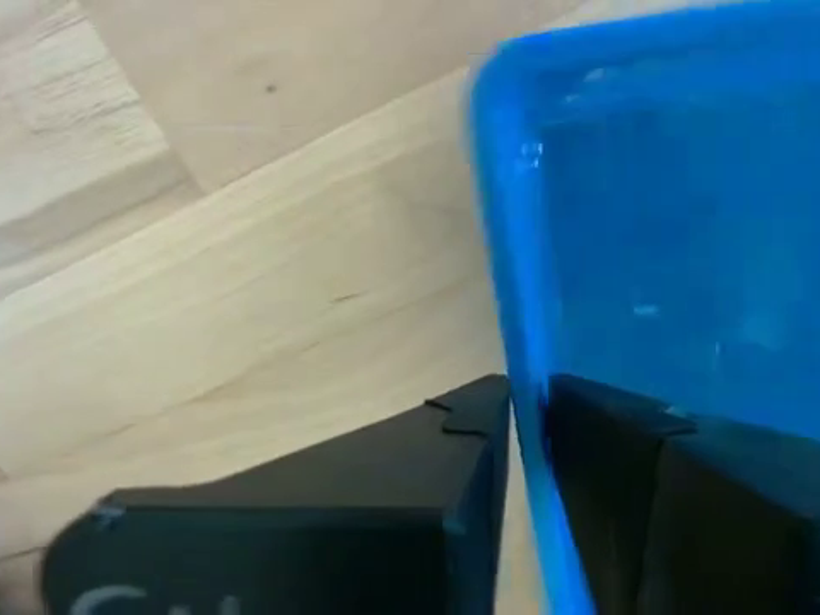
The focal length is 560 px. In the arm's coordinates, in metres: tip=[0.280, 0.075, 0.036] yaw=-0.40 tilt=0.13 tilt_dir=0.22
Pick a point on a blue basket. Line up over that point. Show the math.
Blue basket: at (745, 156)
Spot straight below the gripper: (494, 336)
Offset right in the picture ≈ 0.056 m
Offset up in the picture ≈ 0.048 m
Picture right, in the arm's axes = (cos(yaw), sin(yaw)) = (cos(-0.40), sin(-0.40)) = (0.921, -0.389)
Picture up, in the arm's axes = (-sin(yaw), cos(yaw)) = (0.389, 0.921)
Move = offset right · picture right + offset up · picture up = 0.056 · (0.921, -0.389) + 0.048 · (0.389, 0.921) = (0.070, 0.022) m
Target = tip + move = (0.280, 0.075) + (0.070, 0.022) = (0.350, 0.097) m
Length of the move = √(0.070² + 0.022²) = 0.073 m
Already lined up (within 0.02 m)? 0.073 ≥ 0.02, so no
